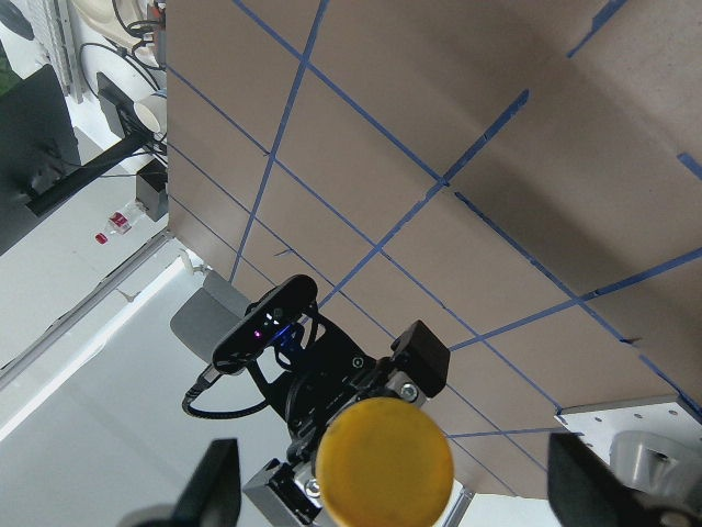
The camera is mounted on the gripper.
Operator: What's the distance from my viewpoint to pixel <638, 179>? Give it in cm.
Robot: 50.1
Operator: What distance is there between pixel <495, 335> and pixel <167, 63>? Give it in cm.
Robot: 72.0
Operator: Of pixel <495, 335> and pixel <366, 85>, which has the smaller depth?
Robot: pixel <366, 85>
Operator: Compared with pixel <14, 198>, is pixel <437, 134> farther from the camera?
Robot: nope
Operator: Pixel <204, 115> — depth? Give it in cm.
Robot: 91.5
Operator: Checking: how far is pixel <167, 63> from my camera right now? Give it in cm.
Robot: 86.7
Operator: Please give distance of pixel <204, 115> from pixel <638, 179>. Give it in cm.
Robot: 71.0
